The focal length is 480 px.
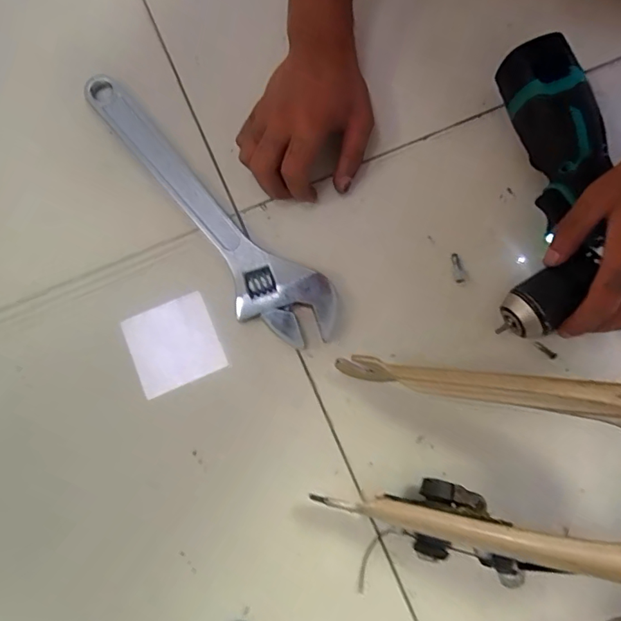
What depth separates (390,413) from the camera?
1.208 feet

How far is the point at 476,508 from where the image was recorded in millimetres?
312

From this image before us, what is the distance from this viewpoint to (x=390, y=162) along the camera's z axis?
1.331 feet

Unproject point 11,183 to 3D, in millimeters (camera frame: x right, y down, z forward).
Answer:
(-252, -108, 401)

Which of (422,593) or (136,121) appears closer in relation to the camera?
(422,593)

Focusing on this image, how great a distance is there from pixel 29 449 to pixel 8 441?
1.5cm

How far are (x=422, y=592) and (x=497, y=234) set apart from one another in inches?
10.87

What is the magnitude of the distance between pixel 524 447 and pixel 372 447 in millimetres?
115

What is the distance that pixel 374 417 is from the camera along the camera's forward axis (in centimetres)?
36.7

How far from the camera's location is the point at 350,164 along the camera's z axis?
1.261 feet

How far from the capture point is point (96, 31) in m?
0.498

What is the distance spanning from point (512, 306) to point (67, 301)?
13.50 inches

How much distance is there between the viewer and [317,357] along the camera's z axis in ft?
1.220

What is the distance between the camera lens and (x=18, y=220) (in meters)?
0.419

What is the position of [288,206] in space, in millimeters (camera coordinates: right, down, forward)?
(-18, -87, 397)

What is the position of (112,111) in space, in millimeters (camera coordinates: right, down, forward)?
(-170, -171, 406)

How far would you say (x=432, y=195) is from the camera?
0.404m

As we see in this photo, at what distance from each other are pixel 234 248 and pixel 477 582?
30.0 cm

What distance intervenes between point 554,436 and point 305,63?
1.139ft

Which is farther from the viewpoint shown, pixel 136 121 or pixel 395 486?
pixel 136 121

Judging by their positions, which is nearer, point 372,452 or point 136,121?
point 372,452
